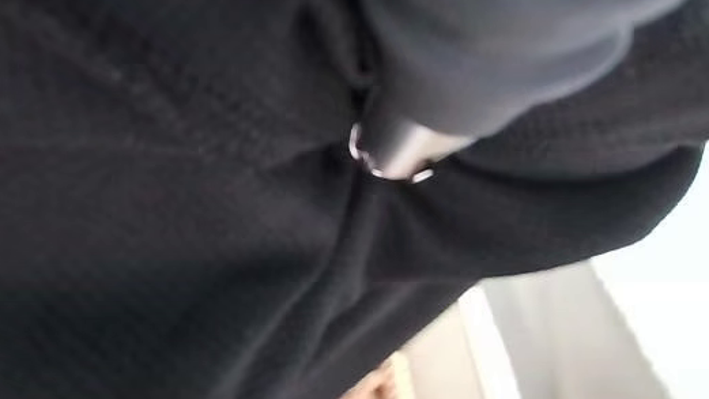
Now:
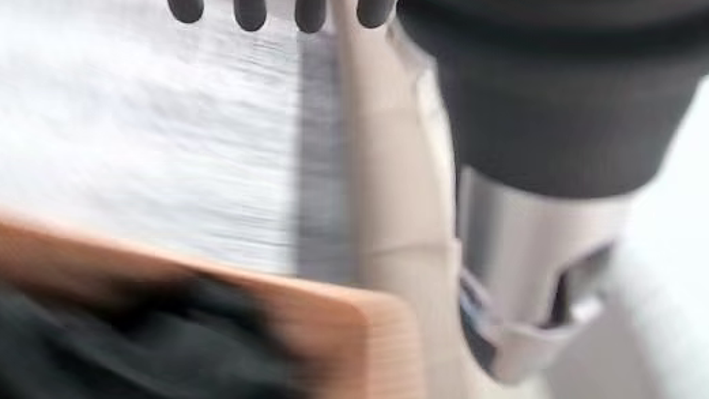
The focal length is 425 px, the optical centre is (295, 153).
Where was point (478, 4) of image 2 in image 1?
on the gripper
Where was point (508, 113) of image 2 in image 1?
moved
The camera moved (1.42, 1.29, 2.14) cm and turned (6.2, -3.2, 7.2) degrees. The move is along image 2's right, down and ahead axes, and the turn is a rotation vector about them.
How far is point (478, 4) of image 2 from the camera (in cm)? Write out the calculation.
Match in image 1: it moves with the camera, so can't triangulate
Depth by eye: about 6.2 cm
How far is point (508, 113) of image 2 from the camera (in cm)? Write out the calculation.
Match in image 1: it moved, so can't triangulate
Depth by eye: about 7.2 cm
